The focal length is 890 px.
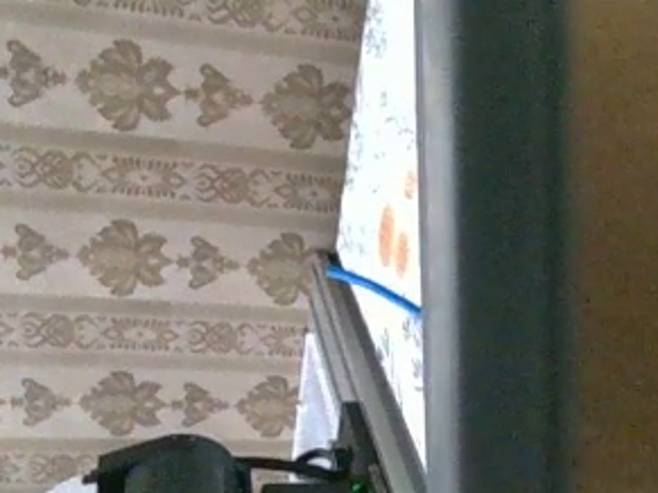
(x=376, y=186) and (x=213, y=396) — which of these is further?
(x=213, y=396)

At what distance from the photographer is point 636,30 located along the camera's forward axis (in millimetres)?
117

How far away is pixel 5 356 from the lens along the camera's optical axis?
78.6 cm

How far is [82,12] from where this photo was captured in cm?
69.1

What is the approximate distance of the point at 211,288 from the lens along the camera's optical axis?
2.588 feet

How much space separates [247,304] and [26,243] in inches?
7.22

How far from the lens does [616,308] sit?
0.10 metres

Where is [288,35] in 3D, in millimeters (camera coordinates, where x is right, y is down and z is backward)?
(-29, -161, -715)

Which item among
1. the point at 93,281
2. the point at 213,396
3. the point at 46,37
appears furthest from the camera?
the point at 213,396

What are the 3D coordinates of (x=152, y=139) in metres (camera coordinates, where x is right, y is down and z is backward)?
(-0.135, -0.082, -0.733)

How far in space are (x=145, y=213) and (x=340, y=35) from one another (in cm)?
21.3

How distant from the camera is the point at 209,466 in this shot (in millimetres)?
469

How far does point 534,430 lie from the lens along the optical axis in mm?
41

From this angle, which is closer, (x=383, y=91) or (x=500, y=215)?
(x=500, y=215)

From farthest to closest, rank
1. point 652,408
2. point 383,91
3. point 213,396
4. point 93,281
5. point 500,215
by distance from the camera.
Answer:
point 213,396 > point 93,281 > point 383,91 > point 652,408 > point 500,215

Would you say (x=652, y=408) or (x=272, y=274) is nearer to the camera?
(x=652, y=408)

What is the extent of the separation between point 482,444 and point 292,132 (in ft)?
2.33

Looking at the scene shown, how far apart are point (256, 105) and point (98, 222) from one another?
160 millimetres

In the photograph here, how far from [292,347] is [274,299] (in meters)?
0.05

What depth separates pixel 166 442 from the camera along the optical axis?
19.07 inches

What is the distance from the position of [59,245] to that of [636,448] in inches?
27.52

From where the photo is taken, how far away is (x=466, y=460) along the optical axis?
4.1 centimetres

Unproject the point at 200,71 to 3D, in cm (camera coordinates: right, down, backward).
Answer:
(-9.6, -13.2, -71.8)
